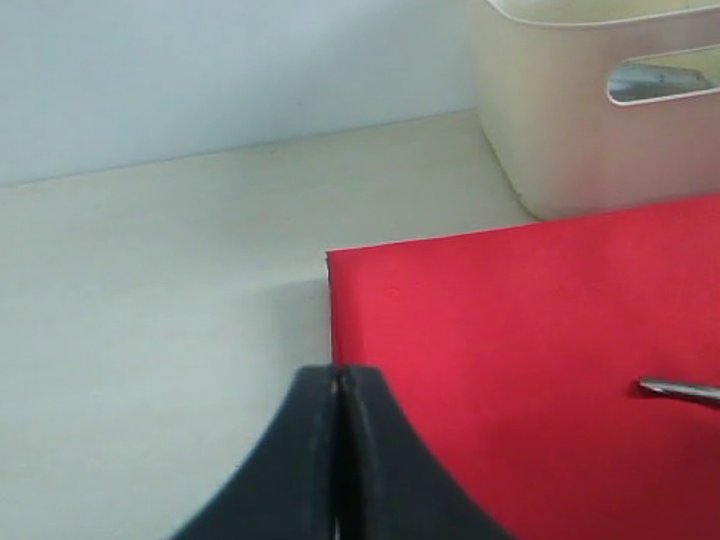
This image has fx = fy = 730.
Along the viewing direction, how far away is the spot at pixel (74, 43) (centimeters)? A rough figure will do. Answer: 64 cm
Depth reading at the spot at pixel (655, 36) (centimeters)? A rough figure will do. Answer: 42 cm
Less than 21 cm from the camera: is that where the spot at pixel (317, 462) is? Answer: Yep
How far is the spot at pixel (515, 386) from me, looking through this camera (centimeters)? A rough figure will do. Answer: 37 cm
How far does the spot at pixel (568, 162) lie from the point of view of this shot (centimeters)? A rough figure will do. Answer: 48 cm
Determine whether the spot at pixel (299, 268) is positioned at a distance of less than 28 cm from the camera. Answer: Nope
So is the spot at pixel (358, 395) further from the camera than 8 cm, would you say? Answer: Yep
